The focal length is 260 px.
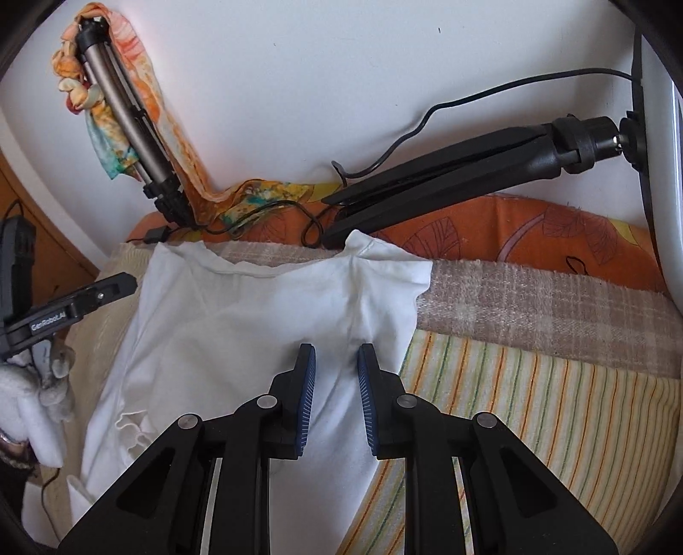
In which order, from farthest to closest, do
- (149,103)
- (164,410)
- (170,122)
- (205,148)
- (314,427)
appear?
(205,148)
(170,122)
(149,103)
(164,410)
(314,427)

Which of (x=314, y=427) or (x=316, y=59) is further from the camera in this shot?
(x=316, y=59)

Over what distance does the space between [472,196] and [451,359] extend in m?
0.087

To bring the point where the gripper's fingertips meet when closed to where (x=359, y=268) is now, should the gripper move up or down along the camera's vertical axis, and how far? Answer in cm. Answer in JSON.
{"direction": "up", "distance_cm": 4.4}

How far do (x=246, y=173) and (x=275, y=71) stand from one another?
12.6cm

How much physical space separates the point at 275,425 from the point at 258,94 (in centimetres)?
22.7

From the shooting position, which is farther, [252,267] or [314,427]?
[252,267]

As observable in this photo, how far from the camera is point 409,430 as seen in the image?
67mm

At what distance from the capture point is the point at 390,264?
141 millimetres

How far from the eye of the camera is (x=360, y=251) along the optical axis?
153mm

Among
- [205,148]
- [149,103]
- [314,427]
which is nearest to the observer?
[314,427]

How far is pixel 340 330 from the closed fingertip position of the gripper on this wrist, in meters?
0.013

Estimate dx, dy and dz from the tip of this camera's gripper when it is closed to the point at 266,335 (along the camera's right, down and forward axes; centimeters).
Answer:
(-4.2, -0.6, 1.6)

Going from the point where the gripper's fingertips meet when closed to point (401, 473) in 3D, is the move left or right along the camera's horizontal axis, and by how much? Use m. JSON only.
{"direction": "right", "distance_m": 0.027}

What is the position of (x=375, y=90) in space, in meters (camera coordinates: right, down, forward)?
(0.027, -0.132, 0.144)

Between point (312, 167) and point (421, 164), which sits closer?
point (421, 164)

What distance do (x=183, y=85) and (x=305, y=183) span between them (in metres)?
0.168

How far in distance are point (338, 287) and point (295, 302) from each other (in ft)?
0.086

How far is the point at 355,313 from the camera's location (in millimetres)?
133

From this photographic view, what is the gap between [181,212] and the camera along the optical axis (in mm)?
249

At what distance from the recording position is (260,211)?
0.235 m

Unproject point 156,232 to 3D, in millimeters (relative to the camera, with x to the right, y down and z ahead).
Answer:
(-259, -72, 307)

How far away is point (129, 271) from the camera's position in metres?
0.276

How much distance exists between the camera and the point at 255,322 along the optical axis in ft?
0.498

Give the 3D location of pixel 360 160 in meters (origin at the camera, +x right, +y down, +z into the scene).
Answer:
(0.020, -0.101, 0.200)

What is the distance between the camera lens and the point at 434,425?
0.065 m

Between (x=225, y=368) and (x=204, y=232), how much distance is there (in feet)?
0.561
